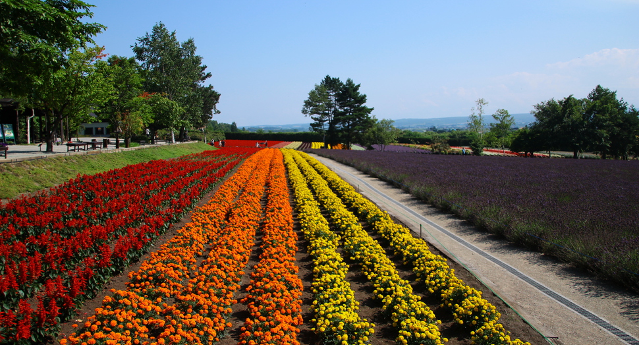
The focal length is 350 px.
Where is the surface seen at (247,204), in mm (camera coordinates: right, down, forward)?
(-2428, 1064, 11750)

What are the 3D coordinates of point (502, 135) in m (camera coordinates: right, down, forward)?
(41.85, -8.42, 79.62)

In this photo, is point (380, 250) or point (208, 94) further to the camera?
point (208, 94)

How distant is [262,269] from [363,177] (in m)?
17.8

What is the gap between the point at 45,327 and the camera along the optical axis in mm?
4504

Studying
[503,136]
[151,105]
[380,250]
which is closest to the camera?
[380,250]

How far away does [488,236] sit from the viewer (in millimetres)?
10273

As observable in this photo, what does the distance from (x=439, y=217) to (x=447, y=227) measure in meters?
1.44

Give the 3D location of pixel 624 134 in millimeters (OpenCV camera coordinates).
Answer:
(40126, -4945, 45969)

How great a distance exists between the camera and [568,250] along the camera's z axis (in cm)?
789

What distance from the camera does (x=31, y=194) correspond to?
42.6 ft

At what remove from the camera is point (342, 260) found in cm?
743

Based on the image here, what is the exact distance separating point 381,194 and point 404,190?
1762 mm

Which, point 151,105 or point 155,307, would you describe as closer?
point 155,307

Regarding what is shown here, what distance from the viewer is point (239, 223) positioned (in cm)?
956

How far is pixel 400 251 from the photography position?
830cm

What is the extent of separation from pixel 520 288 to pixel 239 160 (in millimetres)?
23886

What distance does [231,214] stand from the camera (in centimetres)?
1102

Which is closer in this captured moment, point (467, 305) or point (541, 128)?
point (467, 305)

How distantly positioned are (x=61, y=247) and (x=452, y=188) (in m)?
13.7

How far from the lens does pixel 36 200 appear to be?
388 inches

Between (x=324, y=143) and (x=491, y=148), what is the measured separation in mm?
36354

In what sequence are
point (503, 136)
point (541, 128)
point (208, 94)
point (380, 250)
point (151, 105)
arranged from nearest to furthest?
point (380, 250)
point (151, 105)
point (541, 128)
point (208, 94)
point (503, 136)
